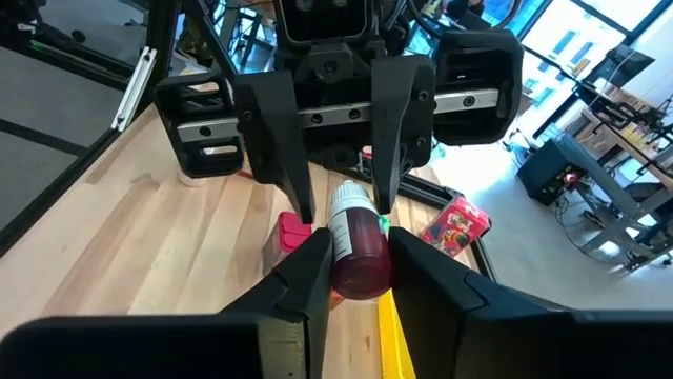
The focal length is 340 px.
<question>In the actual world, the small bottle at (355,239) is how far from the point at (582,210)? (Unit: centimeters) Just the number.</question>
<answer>390</answer>
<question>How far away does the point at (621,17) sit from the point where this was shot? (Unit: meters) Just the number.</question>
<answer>3.66</answer>
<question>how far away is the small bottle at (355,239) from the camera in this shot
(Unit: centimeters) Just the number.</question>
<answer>10</answer>
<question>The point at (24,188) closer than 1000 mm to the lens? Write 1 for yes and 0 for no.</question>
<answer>1</answer>
